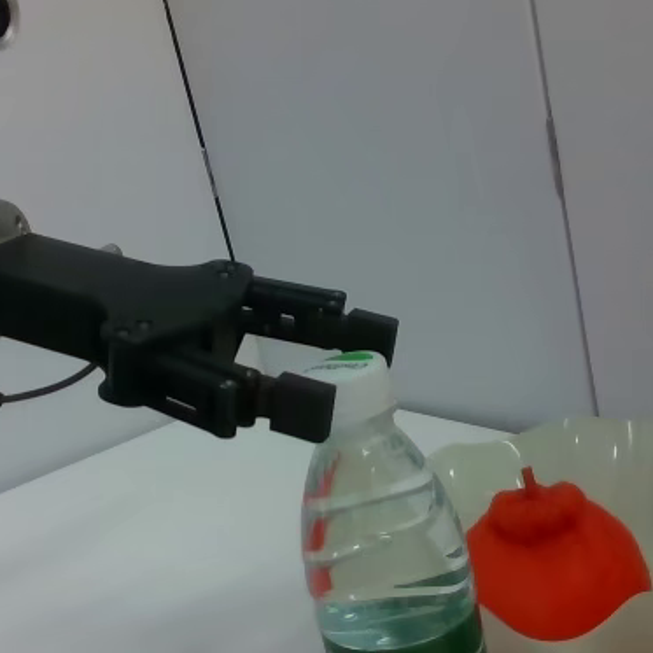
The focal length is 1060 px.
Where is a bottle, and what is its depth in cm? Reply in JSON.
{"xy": [410, 652], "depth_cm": 36.9}
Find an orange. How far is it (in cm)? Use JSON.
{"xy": [555, 555], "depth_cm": 46.7}
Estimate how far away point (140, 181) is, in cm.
93.6
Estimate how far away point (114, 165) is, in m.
0.921
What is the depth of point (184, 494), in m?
0.795
